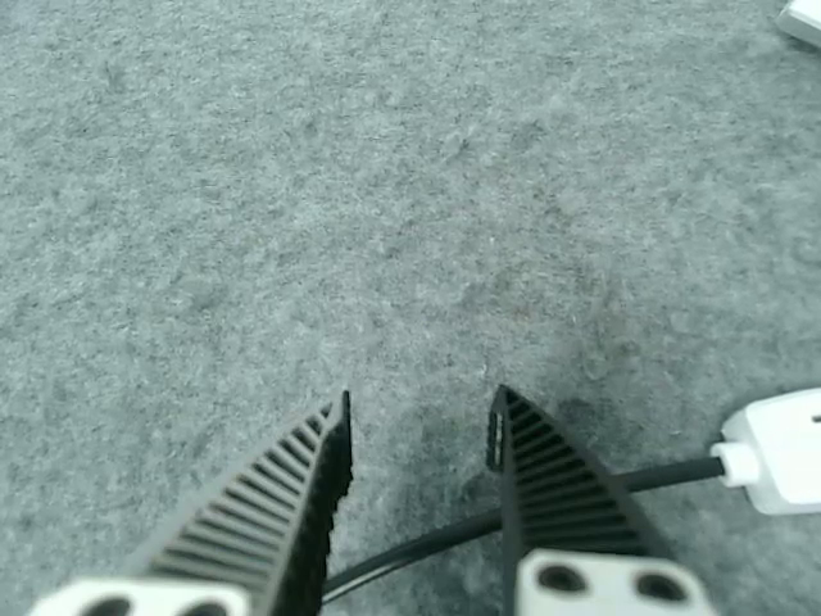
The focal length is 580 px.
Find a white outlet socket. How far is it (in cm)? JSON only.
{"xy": [783, 449], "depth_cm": 14.9}
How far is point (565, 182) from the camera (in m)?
0.233
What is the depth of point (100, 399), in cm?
19.9
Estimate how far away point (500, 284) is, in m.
0.211
